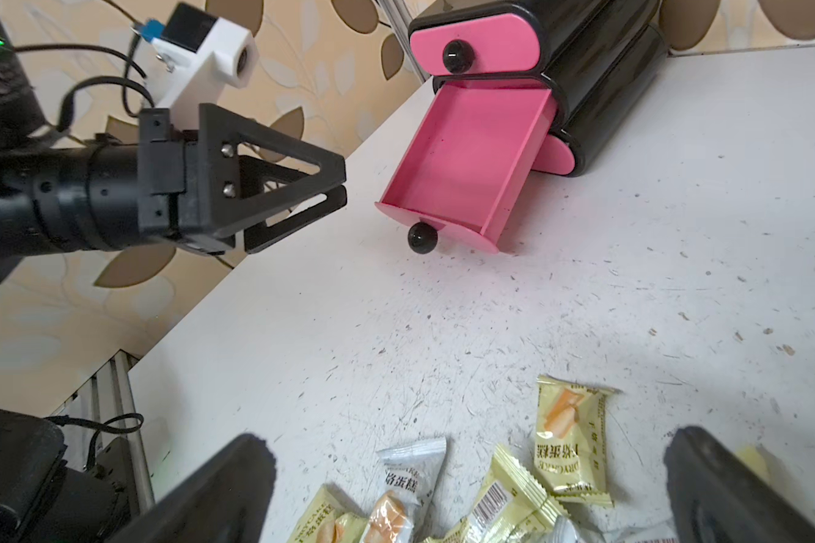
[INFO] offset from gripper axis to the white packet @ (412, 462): Left: 3.7 centimeters; down: 20.1 centimeters.
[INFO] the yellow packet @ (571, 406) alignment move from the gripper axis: Right: 7.2 centimeters; down: 13.0 centimeters.
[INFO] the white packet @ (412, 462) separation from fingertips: 24.8 centimeters.
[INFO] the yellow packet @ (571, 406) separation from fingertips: 19.6 centimeters.
